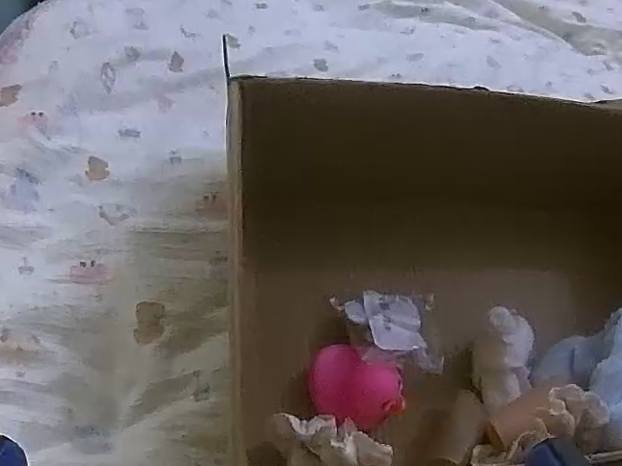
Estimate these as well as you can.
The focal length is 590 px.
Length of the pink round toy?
Around 5.0 cm long.

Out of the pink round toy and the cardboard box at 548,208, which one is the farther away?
Probably the cardboard box.

